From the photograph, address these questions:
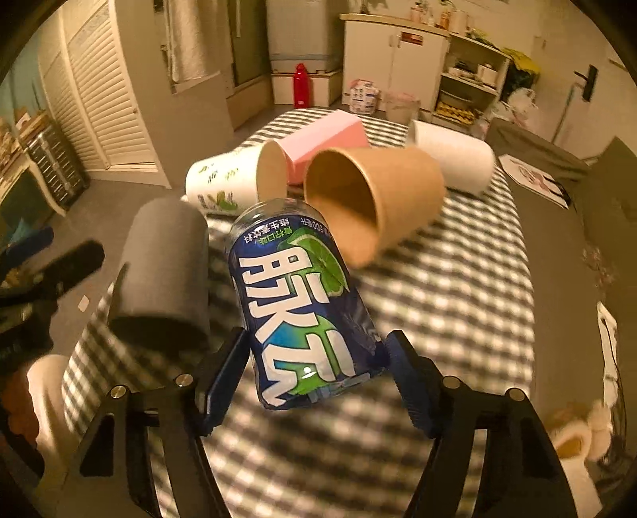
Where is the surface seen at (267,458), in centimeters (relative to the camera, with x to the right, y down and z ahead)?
(-3.2, 11.8, 11.7)

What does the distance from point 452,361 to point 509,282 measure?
0.351 feet

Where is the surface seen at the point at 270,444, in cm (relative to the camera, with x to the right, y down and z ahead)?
(-3.0, 11.0, 12.2)

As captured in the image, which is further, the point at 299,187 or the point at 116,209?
the point at 116,209

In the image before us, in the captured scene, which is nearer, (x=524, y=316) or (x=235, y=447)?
(x=235, y=447)

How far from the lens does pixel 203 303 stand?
5.49 inches

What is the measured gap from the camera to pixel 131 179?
1118mm

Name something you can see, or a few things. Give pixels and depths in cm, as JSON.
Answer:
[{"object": "blue-labelled bottle", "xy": [307, 311], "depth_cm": 10.2}, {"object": "brown paper cup", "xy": [374, 195], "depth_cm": 13.1}]

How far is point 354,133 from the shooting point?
0.765 feet

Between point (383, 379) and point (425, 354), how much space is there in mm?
36

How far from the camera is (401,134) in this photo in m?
0.33

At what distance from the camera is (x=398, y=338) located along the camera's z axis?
9.8cm

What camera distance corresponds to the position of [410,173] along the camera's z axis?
0.15 metres

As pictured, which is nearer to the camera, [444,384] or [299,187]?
[444,384]

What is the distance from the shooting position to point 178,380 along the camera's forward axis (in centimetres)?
7.1

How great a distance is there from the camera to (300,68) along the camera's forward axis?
1330 millimetres

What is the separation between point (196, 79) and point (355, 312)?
1.39 metres

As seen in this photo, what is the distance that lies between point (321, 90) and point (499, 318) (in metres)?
1.93
